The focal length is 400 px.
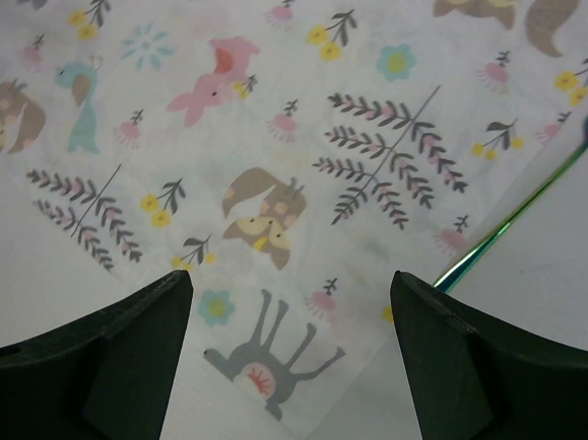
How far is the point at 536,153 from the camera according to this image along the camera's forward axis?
0.27 metres

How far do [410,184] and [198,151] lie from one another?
153mm

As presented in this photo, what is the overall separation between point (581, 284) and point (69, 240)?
36.2 cm

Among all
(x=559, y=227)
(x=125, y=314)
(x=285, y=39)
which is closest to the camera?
(x=125, y=314)

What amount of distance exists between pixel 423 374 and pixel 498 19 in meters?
0.27

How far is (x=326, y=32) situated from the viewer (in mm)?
290

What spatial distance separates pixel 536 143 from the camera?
271mm

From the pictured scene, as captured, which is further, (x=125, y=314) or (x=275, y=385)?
(x=275, y=385)

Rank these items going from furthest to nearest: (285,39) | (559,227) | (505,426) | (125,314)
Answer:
(285,39) > (559,227) > (125,314) > (505,426)

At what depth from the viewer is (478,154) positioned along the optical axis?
0.900 ft

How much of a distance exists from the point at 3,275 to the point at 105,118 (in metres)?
0.14

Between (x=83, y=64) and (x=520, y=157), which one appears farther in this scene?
(x=83, y=64)

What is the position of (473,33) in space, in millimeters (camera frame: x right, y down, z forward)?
(126, -130, 280)

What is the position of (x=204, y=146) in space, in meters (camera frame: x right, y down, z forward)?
(-0.065, -0.054, 0.292)

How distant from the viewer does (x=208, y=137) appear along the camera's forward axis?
293 mm

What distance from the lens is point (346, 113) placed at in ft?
0.94

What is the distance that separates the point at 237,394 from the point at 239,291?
73 mm

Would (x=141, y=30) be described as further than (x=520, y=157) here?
Yes

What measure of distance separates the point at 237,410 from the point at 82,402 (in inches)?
8.95

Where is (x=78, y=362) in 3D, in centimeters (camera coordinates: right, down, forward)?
(-4.0, 2.6, 7.3)

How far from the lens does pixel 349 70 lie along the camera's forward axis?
0.939 feet

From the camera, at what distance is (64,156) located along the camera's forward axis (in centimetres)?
30.2

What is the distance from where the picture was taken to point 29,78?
307mm
